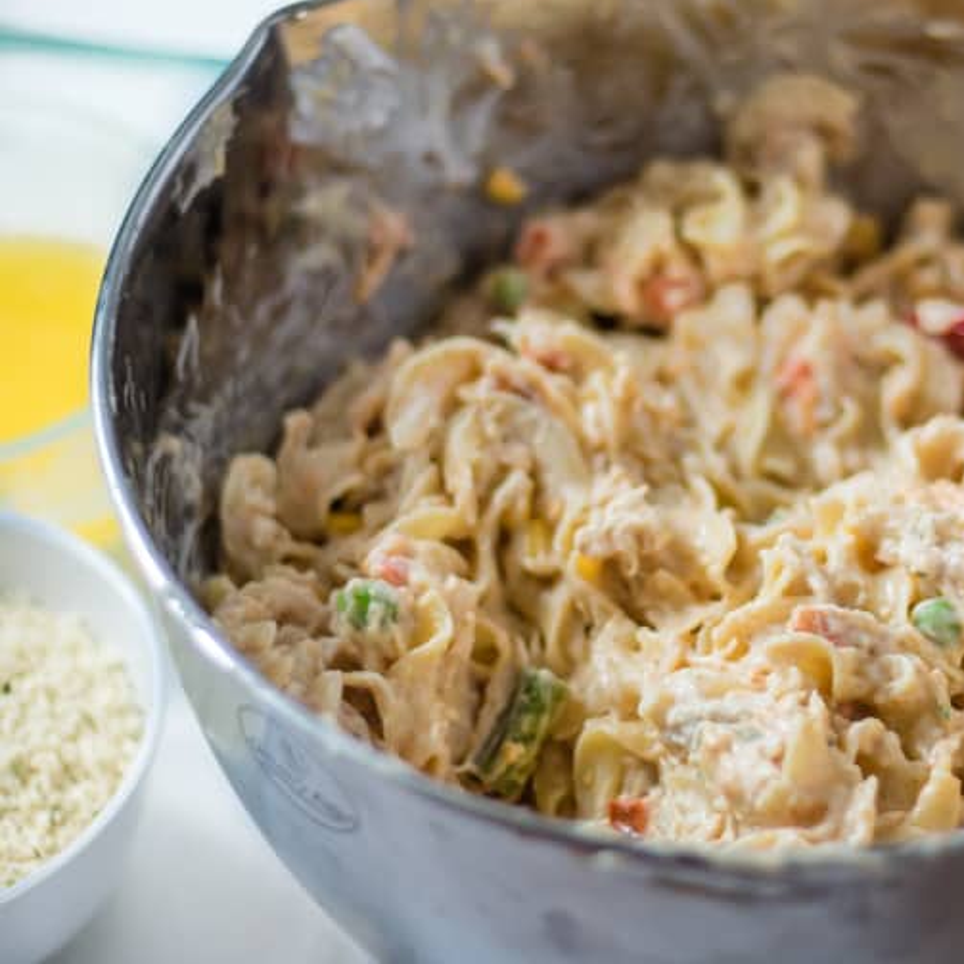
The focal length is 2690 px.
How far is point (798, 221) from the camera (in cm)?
48.3
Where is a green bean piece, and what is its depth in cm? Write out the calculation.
Pixel: (520, 734)
Endpoints: (493, 794), (549, 671)
Size in the image = sqrt((549 - 493)**2 + (794 - 671)**2) = 135 px
Physical size ~ 2.1 cm
Depth = focal length * physical size / size in the image = 2690 * 2.1 / 135 = 41.8 cm
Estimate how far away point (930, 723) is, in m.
0.408
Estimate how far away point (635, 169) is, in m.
0.500
